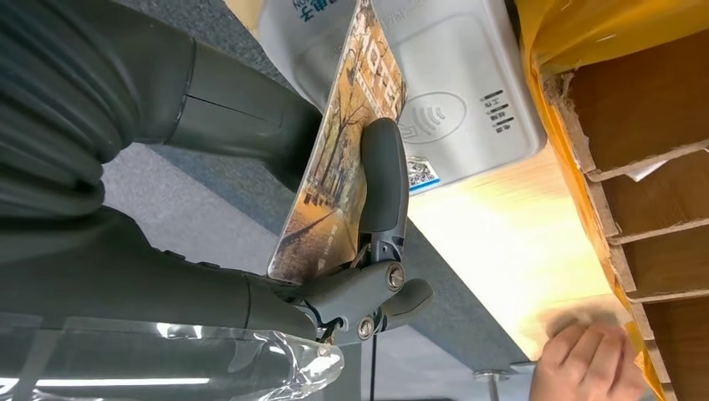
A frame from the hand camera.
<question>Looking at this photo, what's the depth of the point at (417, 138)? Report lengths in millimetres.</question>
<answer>181</answer>
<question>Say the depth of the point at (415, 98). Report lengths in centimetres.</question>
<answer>16.5</answer>
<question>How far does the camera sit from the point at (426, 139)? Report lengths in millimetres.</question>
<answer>181</answer>
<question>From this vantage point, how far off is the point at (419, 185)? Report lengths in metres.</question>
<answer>0.205</answer>
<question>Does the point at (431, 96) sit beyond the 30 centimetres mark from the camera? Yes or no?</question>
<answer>No.</answer>
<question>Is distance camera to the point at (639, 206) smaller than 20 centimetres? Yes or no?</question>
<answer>Yes.</answer>
